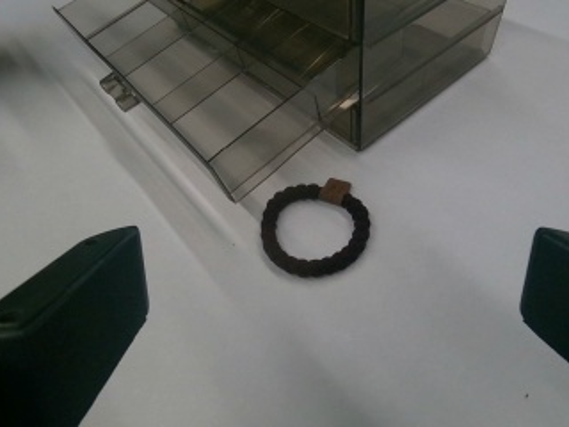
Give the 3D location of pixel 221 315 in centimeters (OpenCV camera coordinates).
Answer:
(-3.1, 5.0, 19.0)

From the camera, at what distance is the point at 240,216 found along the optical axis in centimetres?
22.4

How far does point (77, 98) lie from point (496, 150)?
31.4 centimetres

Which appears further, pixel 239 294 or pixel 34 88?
pixel 34 88

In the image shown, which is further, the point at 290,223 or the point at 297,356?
the point at 290,223

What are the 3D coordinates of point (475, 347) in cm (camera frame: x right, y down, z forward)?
(8.3, 5.8, 16.4)

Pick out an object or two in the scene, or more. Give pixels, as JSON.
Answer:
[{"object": "dark braided hair tie", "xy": [313, 230]}]

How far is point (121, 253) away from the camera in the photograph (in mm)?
80

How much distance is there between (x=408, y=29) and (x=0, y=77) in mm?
356

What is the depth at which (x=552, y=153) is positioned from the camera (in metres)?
0.22

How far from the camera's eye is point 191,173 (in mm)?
250

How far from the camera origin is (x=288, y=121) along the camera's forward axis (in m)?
0.19

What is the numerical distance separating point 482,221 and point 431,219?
0.086 feet

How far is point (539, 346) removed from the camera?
16.1cm

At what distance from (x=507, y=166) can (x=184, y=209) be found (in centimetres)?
19.1

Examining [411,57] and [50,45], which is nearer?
[411,57]

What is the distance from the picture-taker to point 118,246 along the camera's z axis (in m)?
0.08

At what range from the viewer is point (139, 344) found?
18.8 cm
